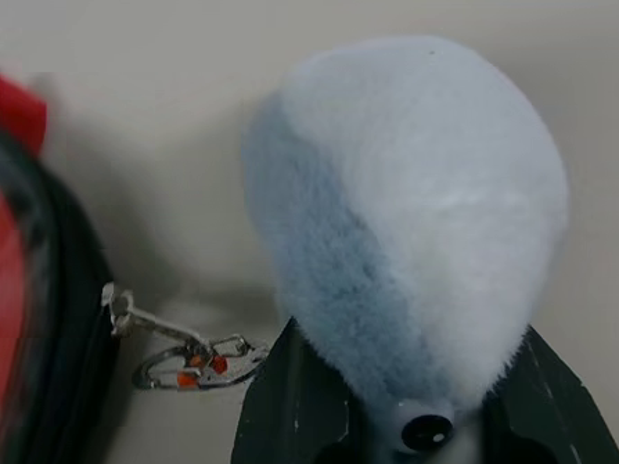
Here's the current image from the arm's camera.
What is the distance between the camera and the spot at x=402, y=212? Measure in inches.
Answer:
2.4 inches
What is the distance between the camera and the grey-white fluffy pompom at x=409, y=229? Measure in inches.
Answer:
2.4 inches
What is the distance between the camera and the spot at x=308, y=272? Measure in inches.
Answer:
2.7 inches
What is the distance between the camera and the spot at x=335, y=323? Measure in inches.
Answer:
2.6 inches
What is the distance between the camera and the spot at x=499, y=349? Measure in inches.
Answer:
2.5 inches
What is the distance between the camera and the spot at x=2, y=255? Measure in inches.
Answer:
5.0 inches
